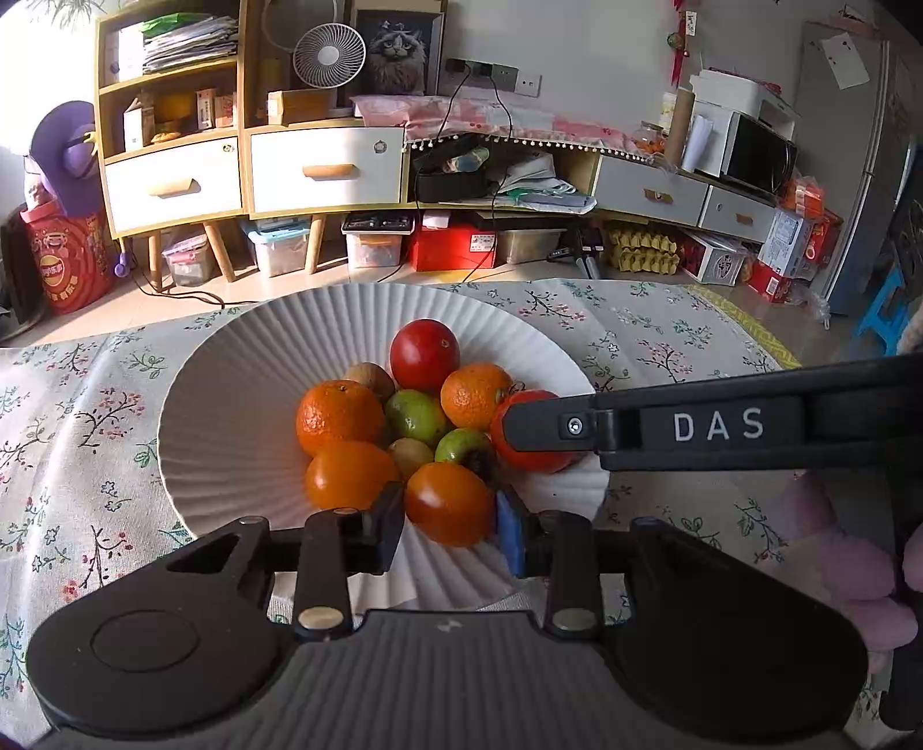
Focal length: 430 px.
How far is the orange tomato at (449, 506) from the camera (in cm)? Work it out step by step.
True size ≈ 2.9 cm
Opposite edges: (449, 462), (449, 546)
Apparent size = 546 - 462 = 84 px
Depth = focal length · true size / apparent size = 430 · 2.9 / 84 = 14.8 cm
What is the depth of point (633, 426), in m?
0.087
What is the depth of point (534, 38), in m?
0.943
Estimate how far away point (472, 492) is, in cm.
13.9
